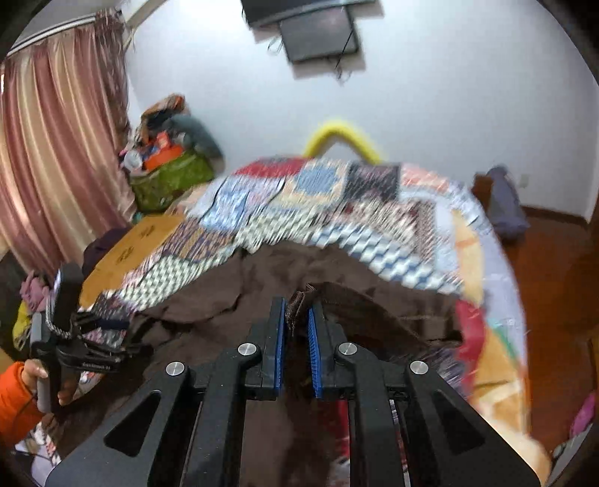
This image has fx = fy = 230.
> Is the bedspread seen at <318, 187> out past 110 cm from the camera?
no
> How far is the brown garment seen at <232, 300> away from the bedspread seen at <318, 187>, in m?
I get 0.415 m.
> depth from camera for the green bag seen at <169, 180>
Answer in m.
It's about 1.326 m away.
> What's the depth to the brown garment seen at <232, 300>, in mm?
Around 271 mm.
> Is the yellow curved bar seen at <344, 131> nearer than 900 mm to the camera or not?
no
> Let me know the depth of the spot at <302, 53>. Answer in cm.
The spot at <302, 53> sits about 88.6 cm away.
